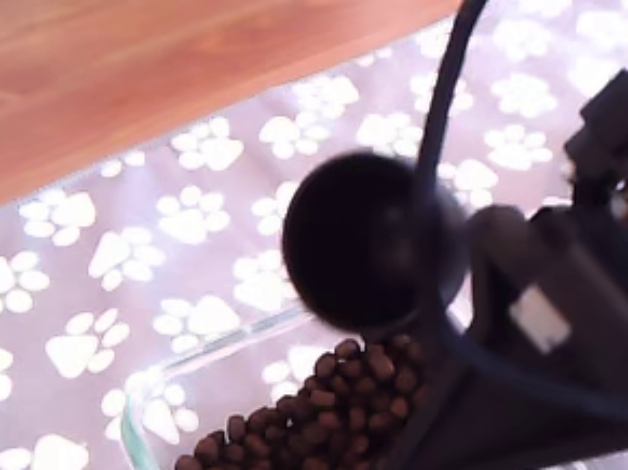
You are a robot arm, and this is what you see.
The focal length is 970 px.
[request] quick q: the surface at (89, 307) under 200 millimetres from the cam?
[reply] no
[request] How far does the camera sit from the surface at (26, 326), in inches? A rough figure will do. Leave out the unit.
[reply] 15
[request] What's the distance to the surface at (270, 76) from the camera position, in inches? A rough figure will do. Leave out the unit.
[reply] 19
